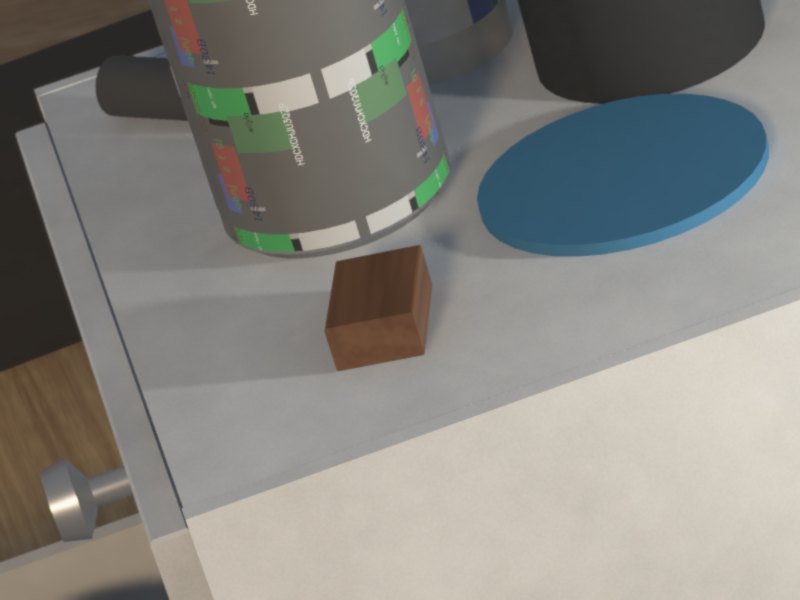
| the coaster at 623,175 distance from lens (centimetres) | 96.2 |
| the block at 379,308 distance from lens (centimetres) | 90.9 |
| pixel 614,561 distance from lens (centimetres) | 90.4 |
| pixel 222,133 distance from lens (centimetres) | 96.0 |
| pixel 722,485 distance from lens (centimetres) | 90.1 |
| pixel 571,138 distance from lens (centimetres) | 99.1 |
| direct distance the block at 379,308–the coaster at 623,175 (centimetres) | 9.9 |
